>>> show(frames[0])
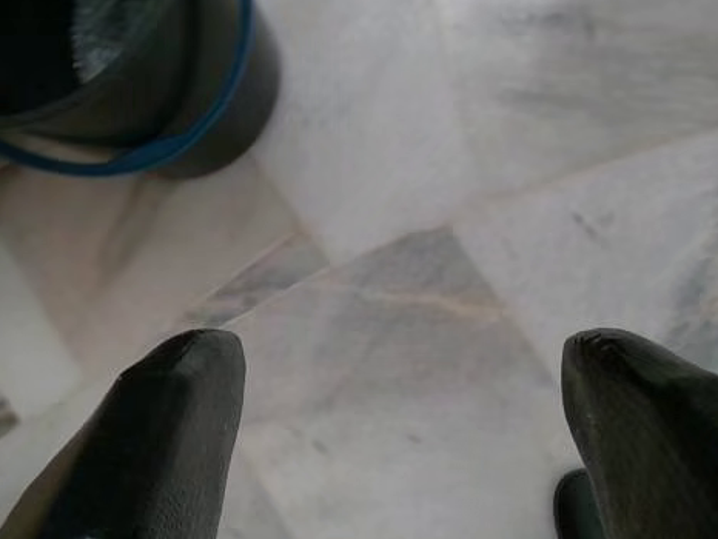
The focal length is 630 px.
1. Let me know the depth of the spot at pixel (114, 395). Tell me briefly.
7.2 cm or so.
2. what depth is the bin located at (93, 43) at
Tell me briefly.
About 70.7 cm from the camera.
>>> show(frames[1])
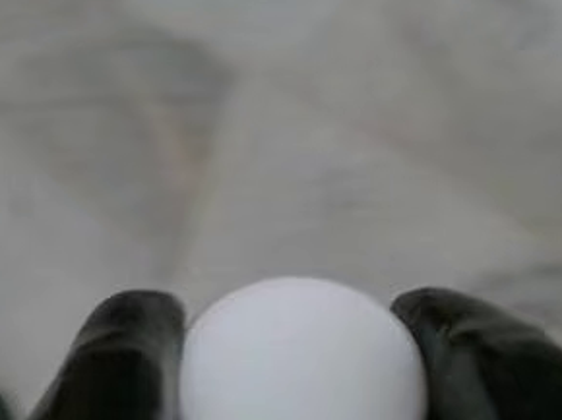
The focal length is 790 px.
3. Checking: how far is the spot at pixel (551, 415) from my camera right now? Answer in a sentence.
The spot at pixel (551, 415) sits about 6.8 cm away.
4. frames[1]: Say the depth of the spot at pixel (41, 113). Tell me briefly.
Looks like 73.1 cm.
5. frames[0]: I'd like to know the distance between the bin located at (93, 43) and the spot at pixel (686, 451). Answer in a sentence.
My estimate is 77.2 cm.
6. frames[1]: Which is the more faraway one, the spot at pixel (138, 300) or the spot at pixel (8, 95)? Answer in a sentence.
It's the spot at pixel (8, 95).
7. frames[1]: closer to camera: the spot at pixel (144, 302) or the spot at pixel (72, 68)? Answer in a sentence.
That would be the spot at pixel (144, 302).
